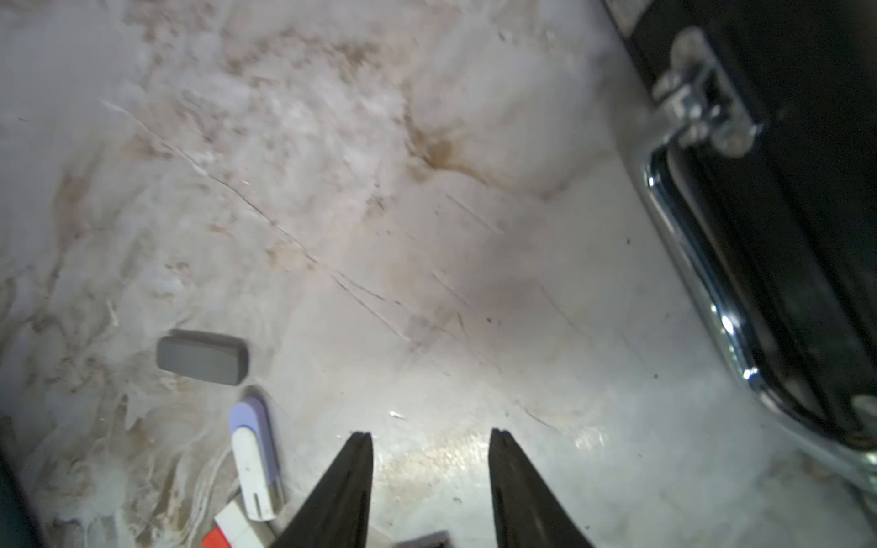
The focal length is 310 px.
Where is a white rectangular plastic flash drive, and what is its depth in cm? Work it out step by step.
Location: (248, 417)
Edge pixels: (235, 463), (274, 455)
Size in the image = √((274 - 235)² + (463 - 455)²) = 40 px
True size ≈ 1.9 cm
Distance = focal length × true size / size in the image = 310 × 1.9 / 40 = 14.7 cm
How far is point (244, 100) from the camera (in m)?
0.161
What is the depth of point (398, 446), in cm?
14.9
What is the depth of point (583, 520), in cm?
13.2
